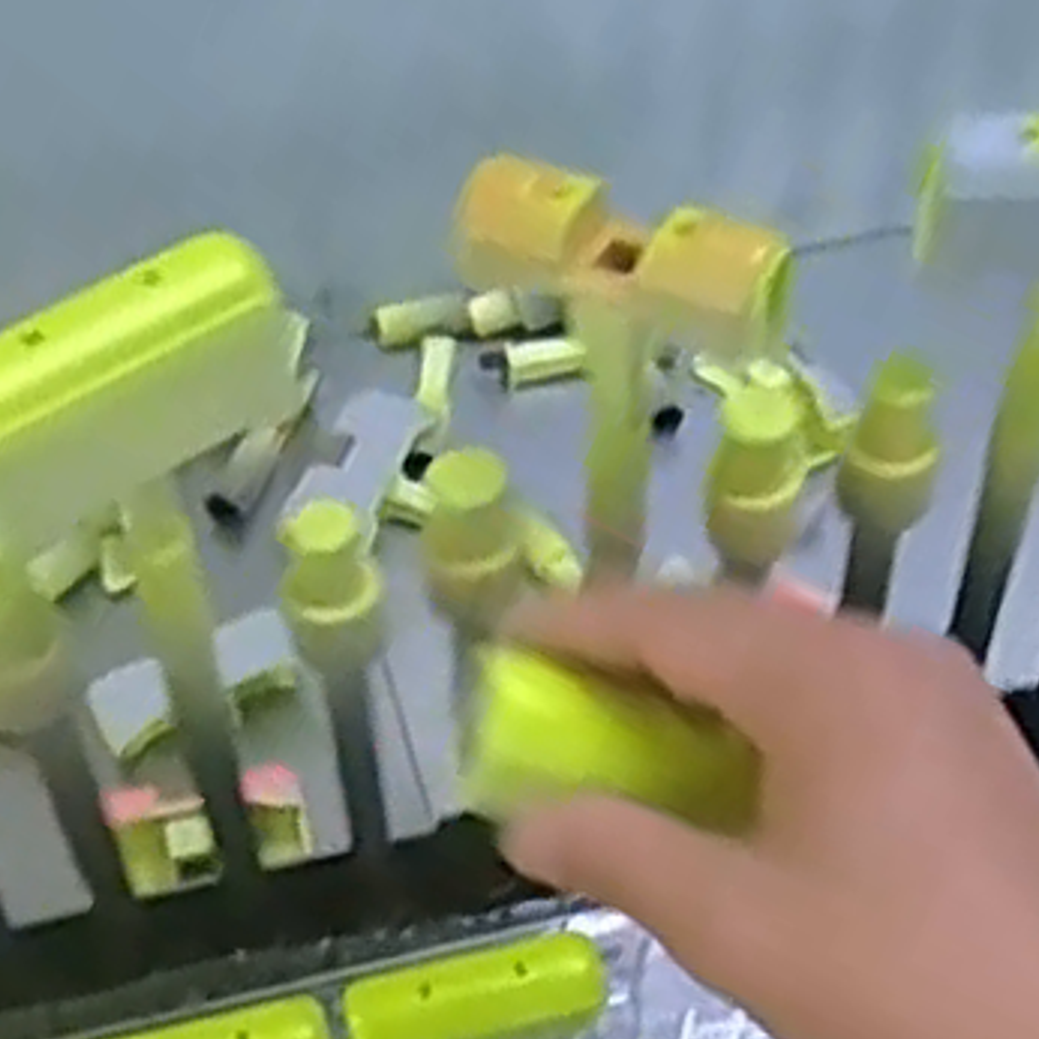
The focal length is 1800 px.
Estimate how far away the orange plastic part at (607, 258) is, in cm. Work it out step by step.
Endpoints: (454, 211), (787, 306)
Physical size ~ 7.7 cm
Size in the image = sqrt((787 - 454)**2 + (306 - 211)**2) = 346 px
Depth = focal length * physical size / size in the image = 1800 * 7.7 / 346 = 40.1 cm
